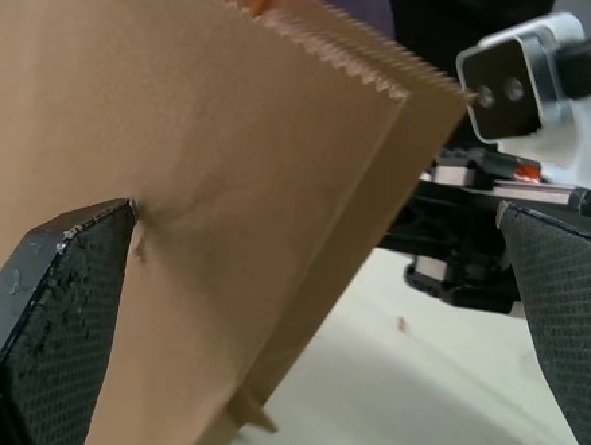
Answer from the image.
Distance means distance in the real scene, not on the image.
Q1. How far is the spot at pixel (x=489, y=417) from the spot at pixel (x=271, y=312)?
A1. About 0.260 m

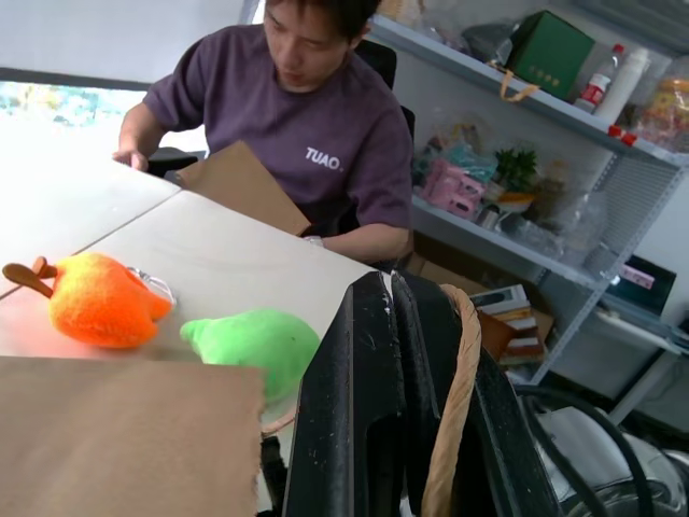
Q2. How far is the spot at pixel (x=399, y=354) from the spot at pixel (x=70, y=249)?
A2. About 0.413 m

